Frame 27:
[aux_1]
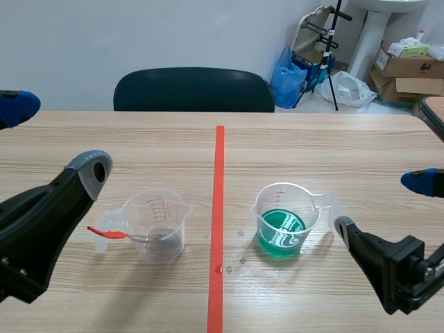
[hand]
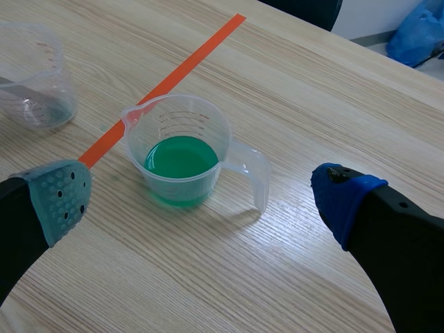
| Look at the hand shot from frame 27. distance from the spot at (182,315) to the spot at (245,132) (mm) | 221 |
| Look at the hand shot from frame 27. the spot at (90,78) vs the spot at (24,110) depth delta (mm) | 91 |
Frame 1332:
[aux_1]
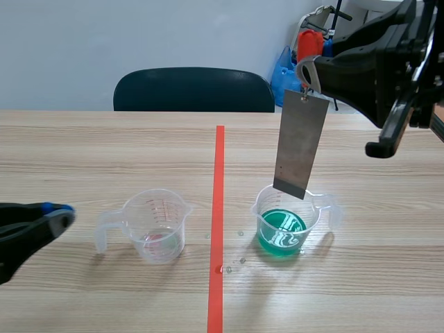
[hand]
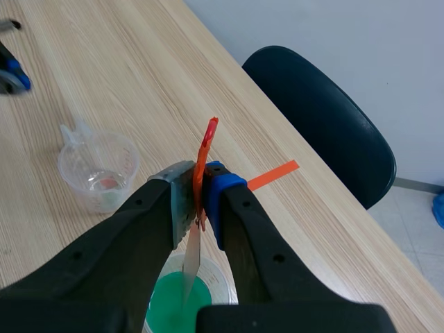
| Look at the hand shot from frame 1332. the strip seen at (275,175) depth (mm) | 507 |
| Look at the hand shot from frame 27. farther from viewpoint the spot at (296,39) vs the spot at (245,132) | spot at (296,39) |
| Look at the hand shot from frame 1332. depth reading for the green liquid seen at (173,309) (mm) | 334 |
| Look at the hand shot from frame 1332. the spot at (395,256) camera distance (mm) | 478 |
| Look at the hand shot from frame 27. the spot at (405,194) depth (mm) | 333 |
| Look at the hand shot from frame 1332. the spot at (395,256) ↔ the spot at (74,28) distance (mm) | 783 |
